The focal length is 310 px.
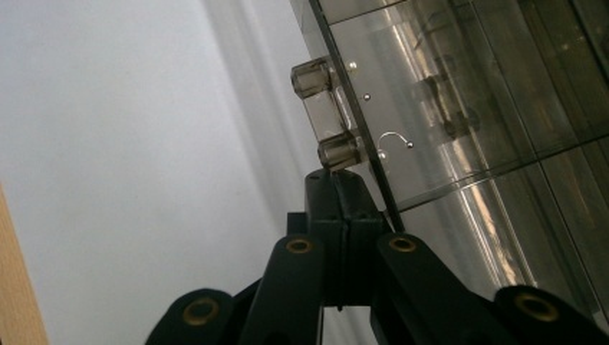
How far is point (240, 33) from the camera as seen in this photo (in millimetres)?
152

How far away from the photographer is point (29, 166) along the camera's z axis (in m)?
0.137

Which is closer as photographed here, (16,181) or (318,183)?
(318,183)

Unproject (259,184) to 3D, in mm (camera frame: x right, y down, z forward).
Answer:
(-21, 6, 144)

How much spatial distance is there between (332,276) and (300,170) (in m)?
0.075

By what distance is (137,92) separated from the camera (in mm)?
144

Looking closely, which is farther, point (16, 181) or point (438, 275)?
point (16, 181)

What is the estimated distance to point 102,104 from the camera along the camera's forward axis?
14.3 centimetres

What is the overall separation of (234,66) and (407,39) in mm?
85

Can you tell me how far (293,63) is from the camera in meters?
0.152

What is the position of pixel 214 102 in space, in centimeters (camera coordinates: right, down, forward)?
(-4.2, -3.3, 14.7)

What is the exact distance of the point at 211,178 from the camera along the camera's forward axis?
14.3 centimetres

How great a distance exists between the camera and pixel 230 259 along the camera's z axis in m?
0.140

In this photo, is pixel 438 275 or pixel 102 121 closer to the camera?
pixel 438 275

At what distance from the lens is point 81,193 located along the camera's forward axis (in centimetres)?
13.8

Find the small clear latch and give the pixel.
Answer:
[326,117]

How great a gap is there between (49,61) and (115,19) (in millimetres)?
35
